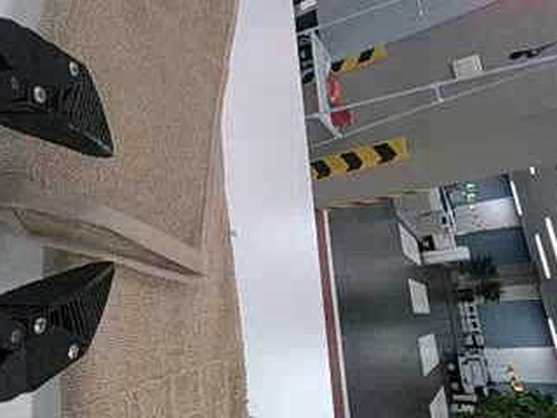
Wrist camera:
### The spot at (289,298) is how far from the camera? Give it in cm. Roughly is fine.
46

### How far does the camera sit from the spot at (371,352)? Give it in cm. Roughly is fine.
367

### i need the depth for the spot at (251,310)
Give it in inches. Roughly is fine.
15

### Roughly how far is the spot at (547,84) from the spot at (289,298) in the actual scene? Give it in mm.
1968

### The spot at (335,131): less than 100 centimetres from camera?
no

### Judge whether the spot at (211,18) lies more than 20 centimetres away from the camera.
yes

